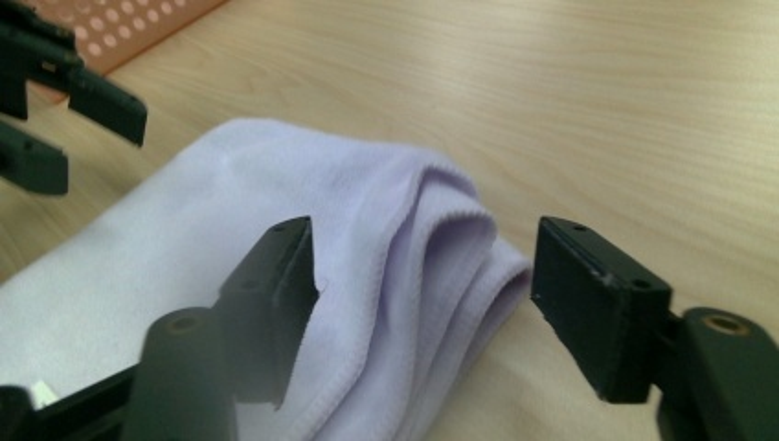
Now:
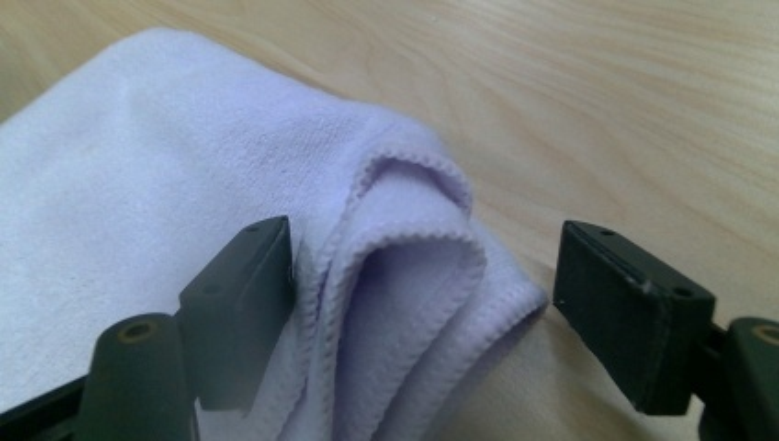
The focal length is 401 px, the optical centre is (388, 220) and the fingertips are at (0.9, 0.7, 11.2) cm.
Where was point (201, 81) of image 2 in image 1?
[286, 145]
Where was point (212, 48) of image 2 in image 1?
[287, 127]
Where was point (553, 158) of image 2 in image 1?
[526, 190]
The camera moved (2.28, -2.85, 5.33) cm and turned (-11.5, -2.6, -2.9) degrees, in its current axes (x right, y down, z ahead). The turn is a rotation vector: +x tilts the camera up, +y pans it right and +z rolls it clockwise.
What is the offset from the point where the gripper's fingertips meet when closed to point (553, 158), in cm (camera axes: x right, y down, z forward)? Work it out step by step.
Match in image 1: (526, 190)
Lens distortion: small
With the camera's turn undone = (526, 190) rotated by (11.5, 2.6, 2.9) degrees = (555, 113)
Disparity in y = 113 - 158 = -45 px
Pixels from centre = 113 - 220 = -107 px
Depth = (focal length × move down - pixels from centre × move ahead) / disparity = (401 × (-2.85) - (-107) × 5.33) / (-45) = (-1142.85 - (-570.31)) / (-45) = -572.54 / (-45) = 12.7 cm
Right of the camera = (x - centre x) × depth / focal length = (553 - 388) × 12.7 / 401 = 5.2 cm
Down from the camera = (y - centre y) × depth / focal length = (158 - 220) × 12.7 / 401 = -2.0 cm
From the fingertips = (right, down, depth) - fingertips = (5.2, -2.0, 12.7) - (0.9, 0.7, 11.2) = (4.3, -2.7, 1.5) cm
Between the fingers? no
